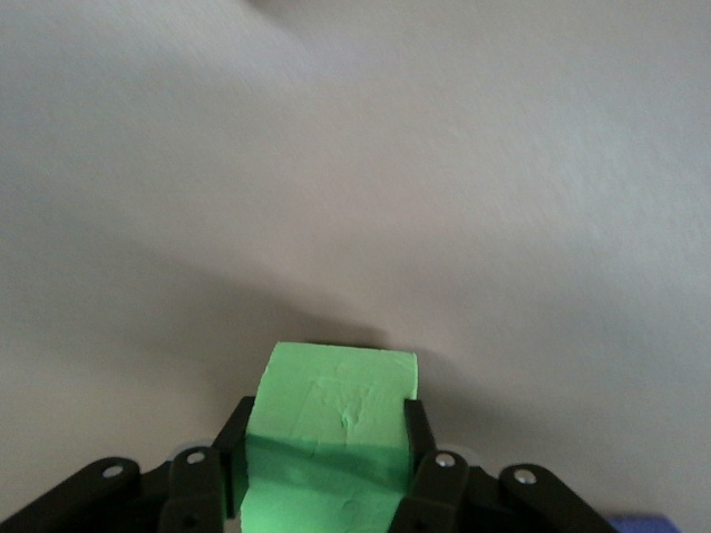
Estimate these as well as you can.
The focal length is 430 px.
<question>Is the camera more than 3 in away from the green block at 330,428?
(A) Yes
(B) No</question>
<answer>(A)</answer>
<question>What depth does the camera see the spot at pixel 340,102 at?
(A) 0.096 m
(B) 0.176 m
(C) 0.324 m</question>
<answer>(B)</answer>
